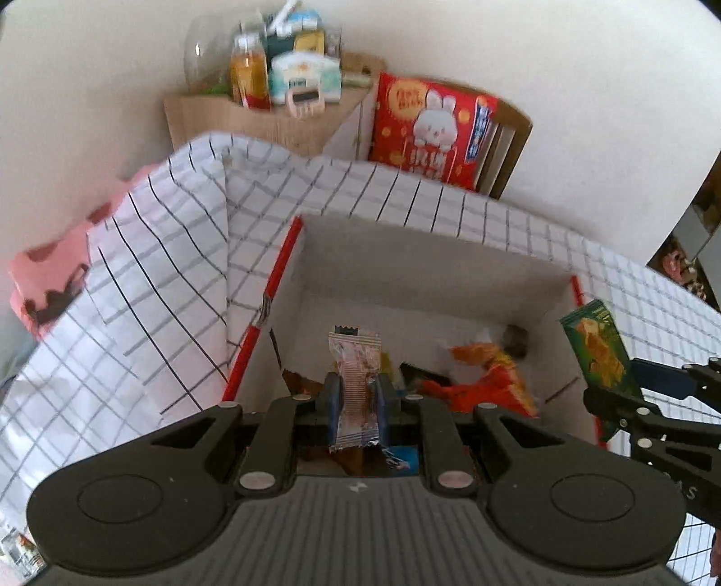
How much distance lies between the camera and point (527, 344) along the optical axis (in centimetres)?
34.2

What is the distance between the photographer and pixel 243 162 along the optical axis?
479 millimetres

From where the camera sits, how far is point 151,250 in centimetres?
35.4

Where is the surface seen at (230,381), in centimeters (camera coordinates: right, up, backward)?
(-8.0, -5.0, -19.7)

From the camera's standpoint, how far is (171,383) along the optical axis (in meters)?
0.28

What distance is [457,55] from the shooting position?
0.78 meters

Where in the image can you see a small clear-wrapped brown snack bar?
(354,383)

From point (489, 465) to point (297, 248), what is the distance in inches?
9.63

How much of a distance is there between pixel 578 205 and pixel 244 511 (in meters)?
1.34

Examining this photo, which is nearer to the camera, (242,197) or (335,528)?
(335,528)

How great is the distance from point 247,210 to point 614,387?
45.2 cm

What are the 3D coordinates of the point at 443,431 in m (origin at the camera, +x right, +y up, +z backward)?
(0.022, -0.033, -0.079)

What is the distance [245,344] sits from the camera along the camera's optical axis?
0.21 m

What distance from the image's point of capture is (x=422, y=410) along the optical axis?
9.3 cm

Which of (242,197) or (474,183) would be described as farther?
(474,183)

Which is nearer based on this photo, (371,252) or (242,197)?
(371,252)

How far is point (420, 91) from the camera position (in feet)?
2.62

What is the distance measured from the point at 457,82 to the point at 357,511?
3.631ft

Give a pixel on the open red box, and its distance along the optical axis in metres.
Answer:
(259,325), 0.227 metres
